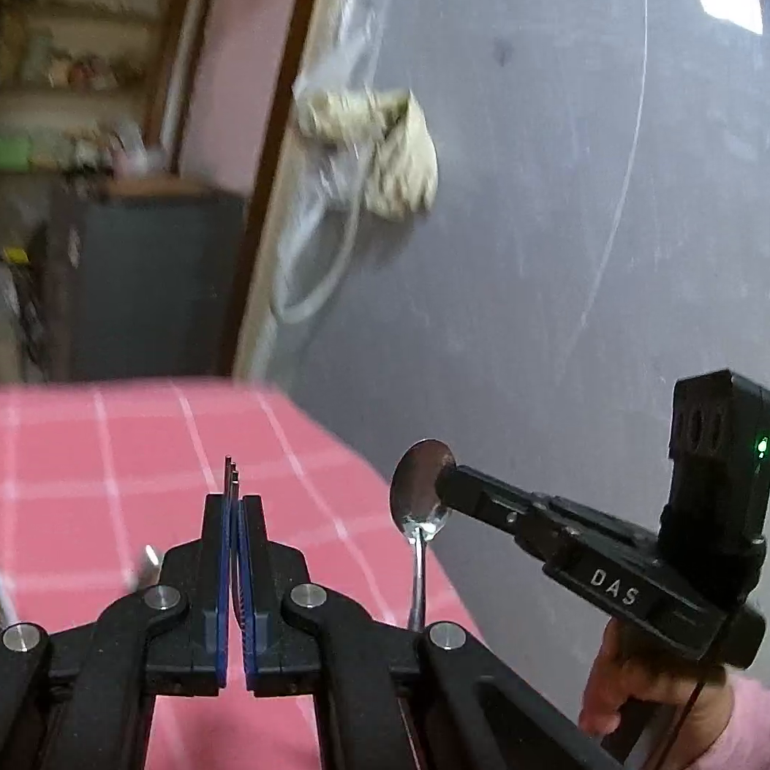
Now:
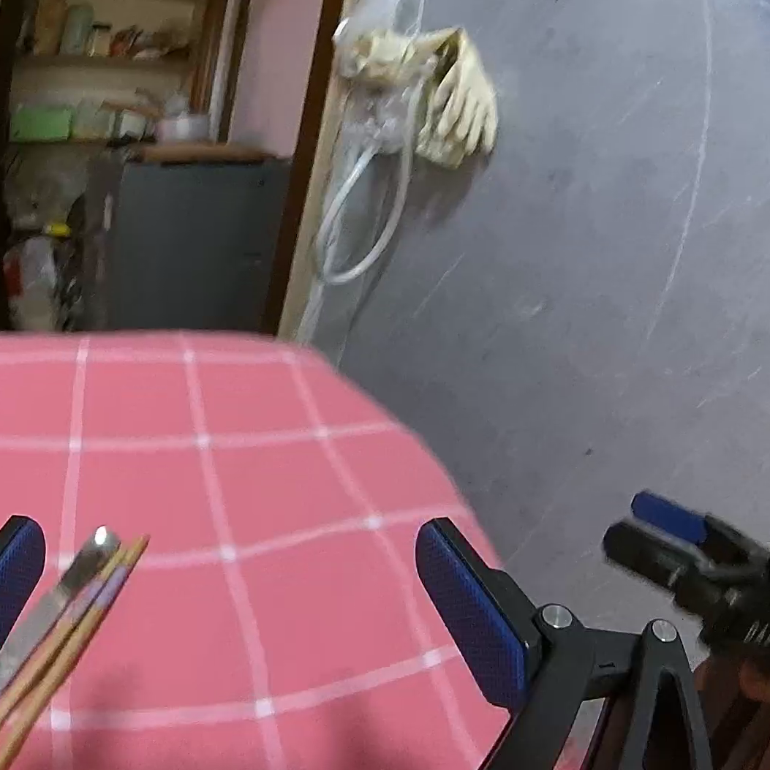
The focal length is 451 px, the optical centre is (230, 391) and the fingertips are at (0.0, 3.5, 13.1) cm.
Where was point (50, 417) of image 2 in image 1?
[86, 465]
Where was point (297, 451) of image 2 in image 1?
[279, 479]
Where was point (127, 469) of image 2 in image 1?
[157, 503]
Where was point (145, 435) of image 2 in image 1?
[165, 475]
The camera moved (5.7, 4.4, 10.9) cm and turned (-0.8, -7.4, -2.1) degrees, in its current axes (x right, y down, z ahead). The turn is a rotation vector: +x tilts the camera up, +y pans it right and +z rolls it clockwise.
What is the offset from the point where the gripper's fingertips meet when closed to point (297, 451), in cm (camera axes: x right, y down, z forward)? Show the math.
In image 1: (279, 479)
Lens distortion: small
With the camera's turn undone = (279, 479) rotated by (0.8, 7.4, 2.1) degrees = (336, 477)
Disparity in x = 336 - 297 = 39 px
Pixels from centre = 336 - 230 = 106 px
Depth = (focal length * move right - pixels from centre * move ahead) / disparity = (451 * 5.7 - 106 * 10.9) / 39 = (2570.7 - 1155.4) / 39 = 1415.3 / 39 = 36.3 cm
Right of the camera = (x - centre x) * depth / focal length = (297 - 230) * 36.3 / 451 = 5.4 cm
Down from the camera = (y - centre y) * depth / focal length = (451 - 391) * 36.3 / 451 = 4.8 cm
From the fingertips = (right, down, depth) - fingertips = (5.4, 4.8, 36.3) - (0.0, 3.5, 13.1) = (5.4, 1.3, 23.2) cm
Between the fingers? no
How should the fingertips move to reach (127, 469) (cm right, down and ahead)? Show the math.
In image 1: (157, 503)
Lens distortion: small
With the camera's turn undone = (157, 503) rotated by (0.8, 7.4, 2.1) degrees = (212, 493)
Disparity in x = 212 - 127 = 85 px
Pixels from centre = 212 - 230 = -18 px
Depth = (focal length * move right - pixels from centre * move ahead) / disparity = (451 * 5.7 - (-18) * 10.9) / 85 = (2570.7 - (-196.2)) / 85 = 2766.9 / 85 = 32.6 cm
Right of the camera: about -7.7 cm
Down from the camera: about 5.7 cm
From the fingertips = (right, down, depth) - fingertips = (-7.7, 5.7, 32.6) - (0.0, 3.5, 13.1) = (-7.7, 2.2, 19.5) cm
Between the fingers? no
